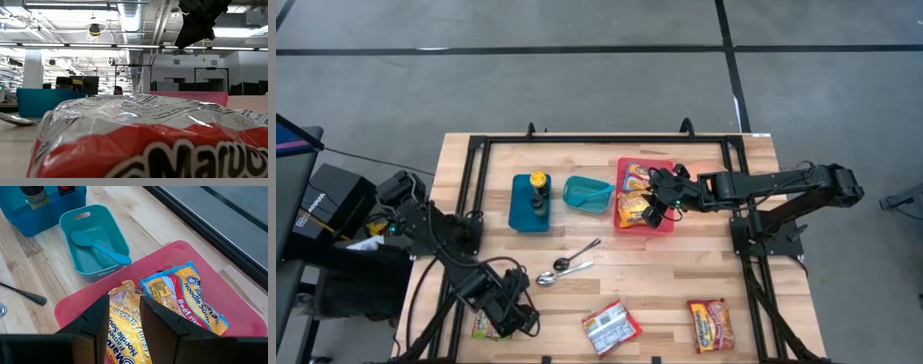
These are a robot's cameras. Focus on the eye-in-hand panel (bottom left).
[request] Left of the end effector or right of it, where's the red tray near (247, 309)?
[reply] That's right.
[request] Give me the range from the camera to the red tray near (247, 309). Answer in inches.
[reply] Somewhere near 9.6 inches.
